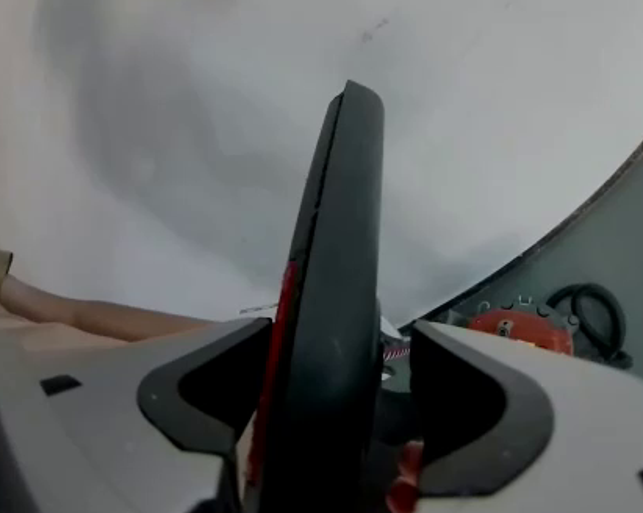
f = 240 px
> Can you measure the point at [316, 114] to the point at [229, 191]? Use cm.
27.9cm.
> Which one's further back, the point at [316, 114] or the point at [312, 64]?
The point at [316, 114].
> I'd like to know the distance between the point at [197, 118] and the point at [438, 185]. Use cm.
58.8cm.
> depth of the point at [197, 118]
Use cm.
40.1cm.
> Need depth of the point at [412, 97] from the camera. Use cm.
38.2cm.
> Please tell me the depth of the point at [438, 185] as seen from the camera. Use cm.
54.6cm.
